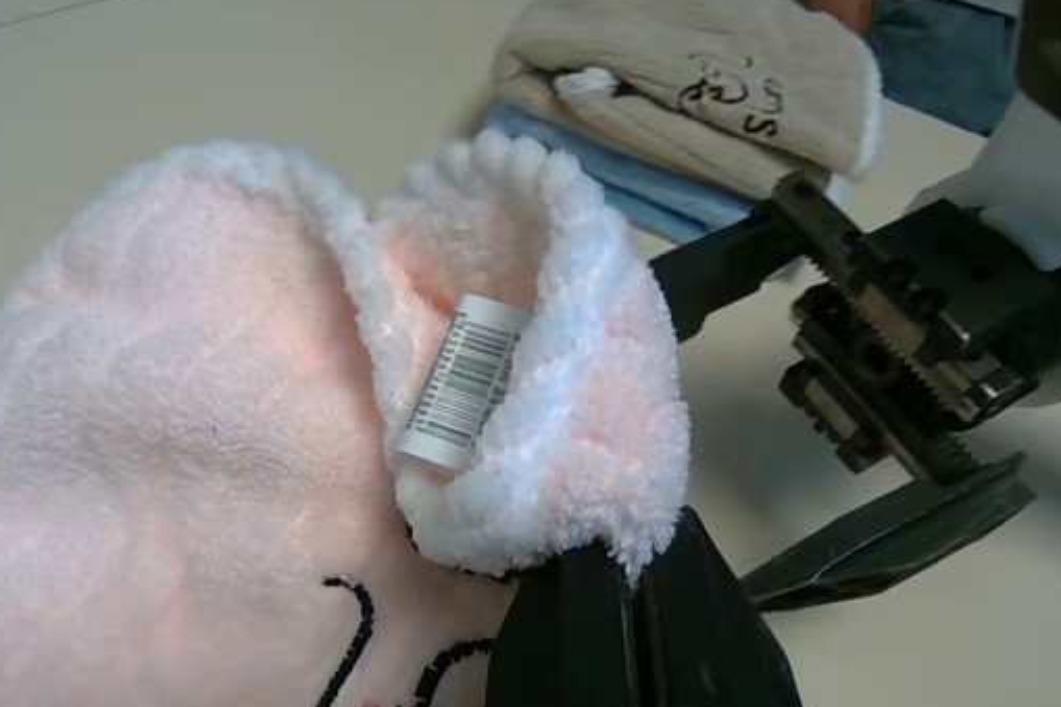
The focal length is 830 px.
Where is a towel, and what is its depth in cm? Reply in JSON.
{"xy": [674, 61], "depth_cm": 35.6}
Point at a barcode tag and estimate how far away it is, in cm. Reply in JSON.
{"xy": [461, 395], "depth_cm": 11.1}
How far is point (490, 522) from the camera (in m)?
0.097
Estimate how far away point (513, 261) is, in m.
0.119
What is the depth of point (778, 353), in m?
0.348
